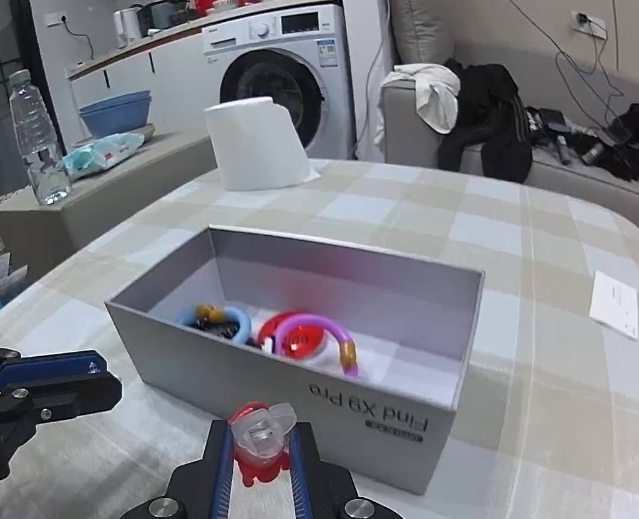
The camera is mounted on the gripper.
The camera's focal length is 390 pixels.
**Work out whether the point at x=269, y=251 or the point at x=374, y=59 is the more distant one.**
the point at x=374, y=59

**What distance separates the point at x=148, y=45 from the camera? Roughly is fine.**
roughly 159 centimeters

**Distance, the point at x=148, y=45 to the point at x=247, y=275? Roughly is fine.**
roughly 189 centimeters

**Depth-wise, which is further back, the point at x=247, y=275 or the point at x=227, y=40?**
the point at x=227, y=40

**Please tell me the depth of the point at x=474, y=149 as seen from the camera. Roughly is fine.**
roughly 107 centimeters

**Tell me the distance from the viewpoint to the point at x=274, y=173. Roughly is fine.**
roughly 51 centimeters

